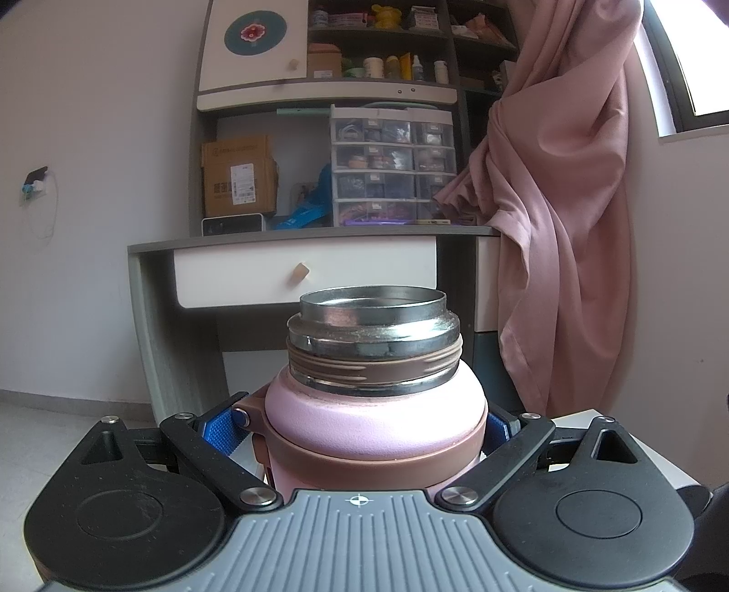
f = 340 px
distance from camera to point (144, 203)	115.8 centimetres.
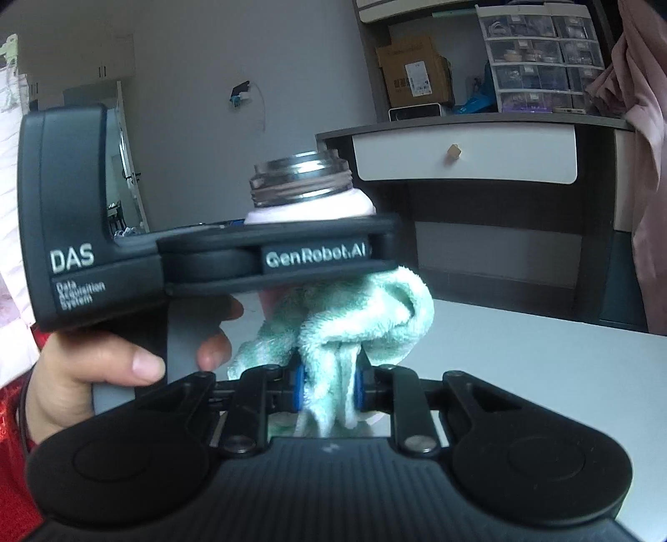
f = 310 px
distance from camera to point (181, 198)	258.1 centimetres.
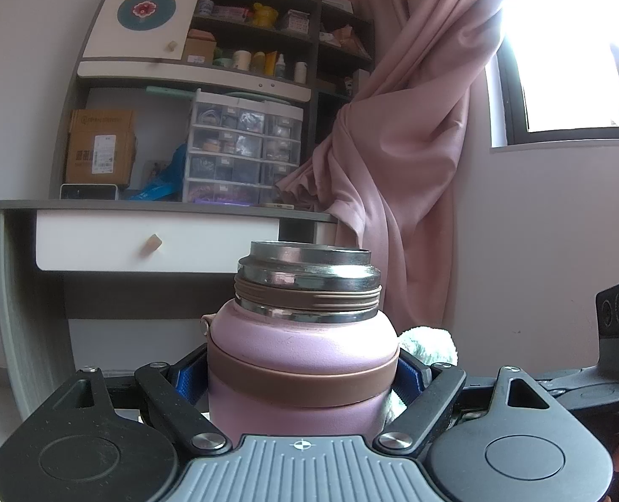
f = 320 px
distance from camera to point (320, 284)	9.4 centimetres.
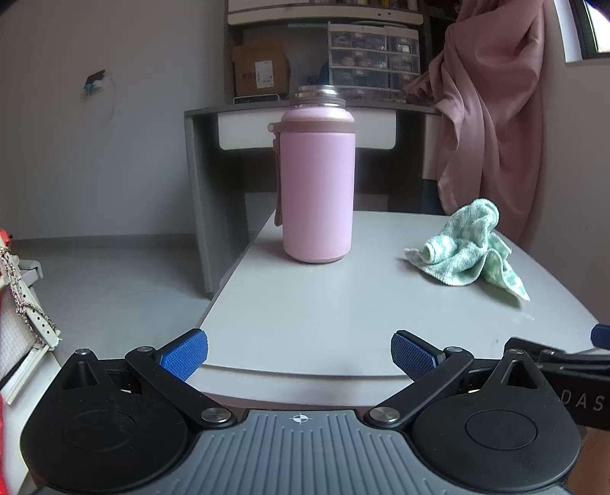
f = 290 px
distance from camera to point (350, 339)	22.0 centimetres.
